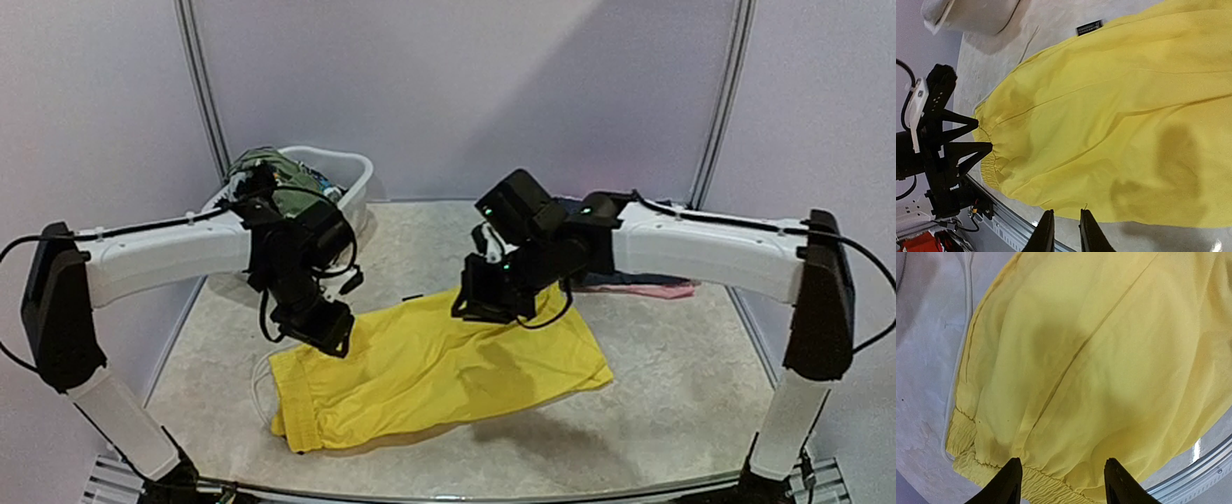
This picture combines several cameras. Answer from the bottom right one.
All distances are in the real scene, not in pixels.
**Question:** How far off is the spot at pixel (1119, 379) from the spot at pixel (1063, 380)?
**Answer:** Estimated: 4.3 cm.

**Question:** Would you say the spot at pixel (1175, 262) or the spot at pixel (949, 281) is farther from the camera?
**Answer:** The spot at pixel (949, 281) is deeper.

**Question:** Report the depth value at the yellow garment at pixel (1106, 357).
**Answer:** That's 12.9 cm.

